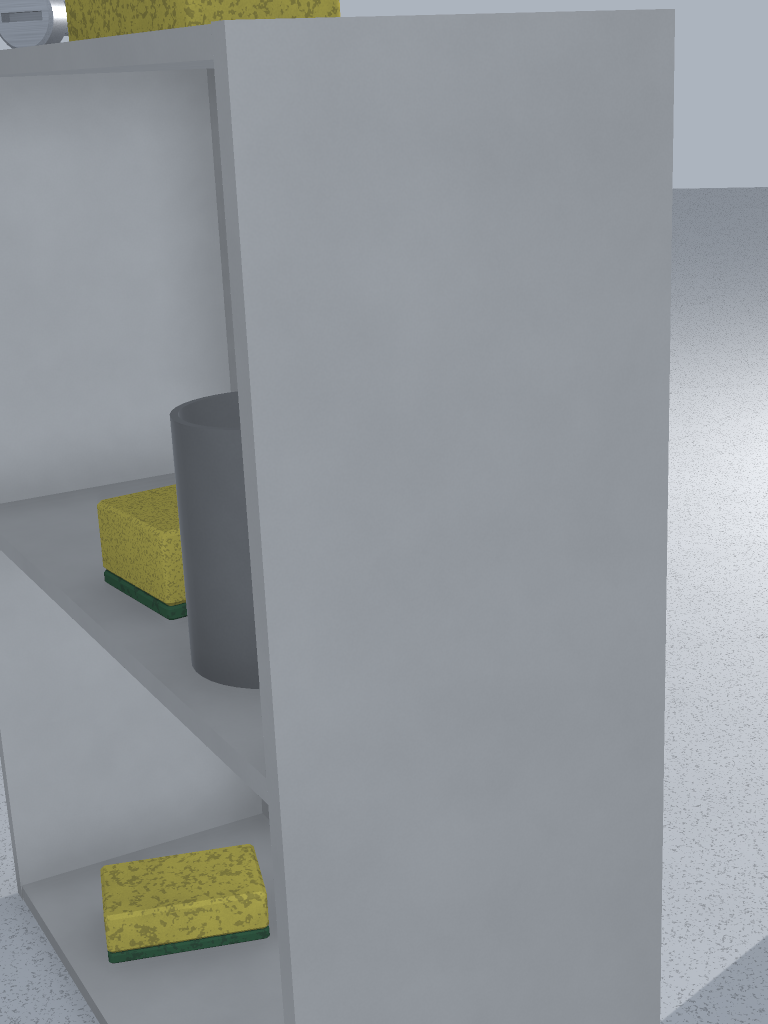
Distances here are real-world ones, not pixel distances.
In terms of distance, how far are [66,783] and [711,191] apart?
4.67 metres

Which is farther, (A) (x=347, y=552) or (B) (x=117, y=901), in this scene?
(B) (x=117, y=901)

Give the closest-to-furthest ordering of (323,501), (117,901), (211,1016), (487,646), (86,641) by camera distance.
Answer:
(323,501), (487,646), (211,1016), (117,901), (86,641)

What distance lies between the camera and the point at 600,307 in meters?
0.48

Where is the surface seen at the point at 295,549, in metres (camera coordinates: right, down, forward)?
(-0.027, 0.011, 0.444)

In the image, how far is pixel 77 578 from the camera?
0.67m

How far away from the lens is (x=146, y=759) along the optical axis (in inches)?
34.58

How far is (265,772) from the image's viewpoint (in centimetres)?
47.6

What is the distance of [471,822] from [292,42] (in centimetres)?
26.5

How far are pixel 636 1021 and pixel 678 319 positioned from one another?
2209 millimetres

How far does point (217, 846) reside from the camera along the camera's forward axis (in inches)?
35.07

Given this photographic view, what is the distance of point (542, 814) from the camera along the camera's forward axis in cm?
52.0

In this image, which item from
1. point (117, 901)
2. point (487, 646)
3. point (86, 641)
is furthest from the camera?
point (86, 641)

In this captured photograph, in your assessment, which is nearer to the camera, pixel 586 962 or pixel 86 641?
pixel 586 962

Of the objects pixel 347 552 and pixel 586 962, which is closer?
pixel 347 552

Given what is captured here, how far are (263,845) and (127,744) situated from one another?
0.10 meters

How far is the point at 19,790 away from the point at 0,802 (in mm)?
148

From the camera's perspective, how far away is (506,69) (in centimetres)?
44.1

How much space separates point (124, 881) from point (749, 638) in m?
0.60

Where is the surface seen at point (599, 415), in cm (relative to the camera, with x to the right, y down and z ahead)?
(7.3, -3.3, 49.1)

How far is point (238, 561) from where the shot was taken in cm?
52.7

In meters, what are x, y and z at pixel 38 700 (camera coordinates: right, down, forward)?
(-0.199, 0.108, 0.835)

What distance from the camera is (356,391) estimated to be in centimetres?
44.2
